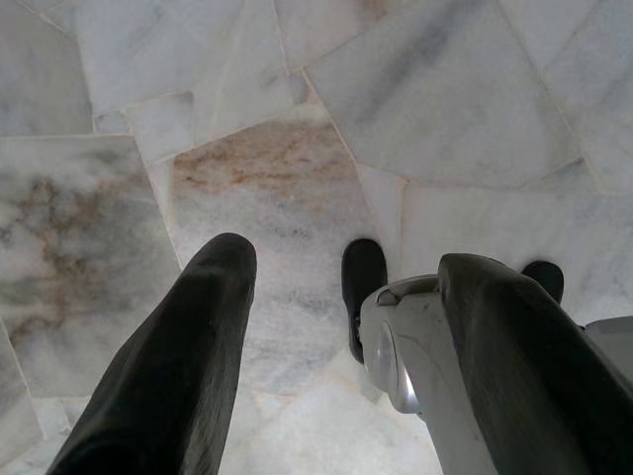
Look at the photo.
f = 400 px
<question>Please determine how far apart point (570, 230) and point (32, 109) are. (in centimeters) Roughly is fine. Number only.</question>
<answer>87</answer>
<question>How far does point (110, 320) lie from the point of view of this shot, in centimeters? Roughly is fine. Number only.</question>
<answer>66</answer>
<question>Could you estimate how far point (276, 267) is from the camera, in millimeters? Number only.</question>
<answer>636</answer>
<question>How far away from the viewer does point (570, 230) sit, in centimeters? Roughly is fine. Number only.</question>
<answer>62</answer>
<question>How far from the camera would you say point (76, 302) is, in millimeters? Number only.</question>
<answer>664</answer>
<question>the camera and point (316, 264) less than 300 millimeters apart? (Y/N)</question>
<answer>N.</answer>
